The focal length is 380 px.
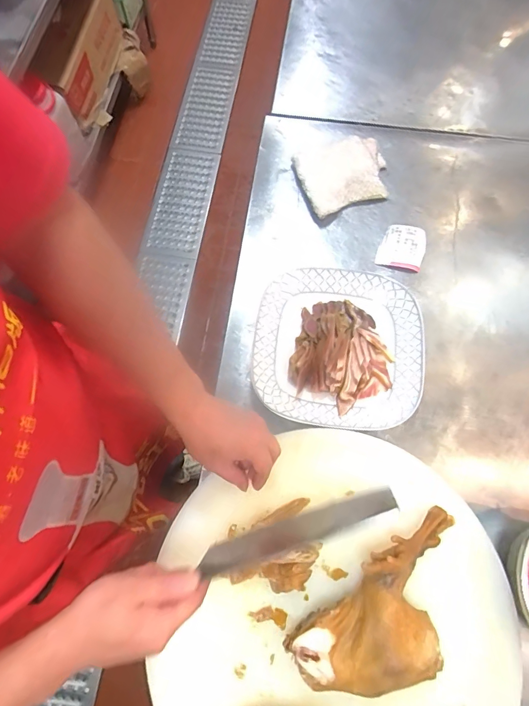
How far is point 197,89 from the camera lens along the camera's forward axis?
2113mm

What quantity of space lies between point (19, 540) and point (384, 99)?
102.4 centimetres

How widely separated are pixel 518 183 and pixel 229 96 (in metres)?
1.69

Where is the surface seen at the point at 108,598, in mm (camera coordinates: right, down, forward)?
(-132, 209, 325)

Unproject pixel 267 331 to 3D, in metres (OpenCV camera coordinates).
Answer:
(0.005, -0.033, 0.591)

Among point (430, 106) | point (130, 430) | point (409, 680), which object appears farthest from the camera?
point (430, 106)

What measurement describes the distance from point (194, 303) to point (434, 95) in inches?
41.83

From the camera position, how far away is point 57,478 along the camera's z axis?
319 mm

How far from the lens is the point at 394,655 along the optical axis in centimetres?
39.0

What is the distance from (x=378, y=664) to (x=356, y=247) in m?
0.59

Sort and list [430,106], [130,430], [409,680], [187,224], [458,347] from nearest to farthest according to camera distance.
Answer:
[409,680], [130,430], [458,347], [430,106], [187,224]

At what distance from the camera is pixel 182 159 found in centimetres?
180.4

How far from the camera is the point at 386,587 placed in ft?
1.37

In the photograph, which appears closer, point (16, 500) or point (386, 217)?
point (16, 500)

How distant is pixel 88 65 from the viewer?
158.2 centimetres

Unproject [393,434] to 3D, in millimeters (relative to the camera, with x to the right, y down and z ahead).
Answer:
(192, 121, 567)

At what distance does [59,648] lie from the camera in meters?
0.30

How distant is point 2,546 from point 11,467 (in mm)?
57

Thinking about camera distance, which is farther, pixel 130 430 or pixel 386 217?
pixel 386 217

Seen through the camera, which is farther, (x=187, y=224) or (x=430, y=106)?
(x=187, y=224)

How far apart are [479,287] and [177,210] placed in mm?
1377

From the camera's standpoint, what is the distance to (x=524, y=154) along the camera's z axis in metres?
0.88

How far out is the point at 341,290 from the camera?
62.7cm
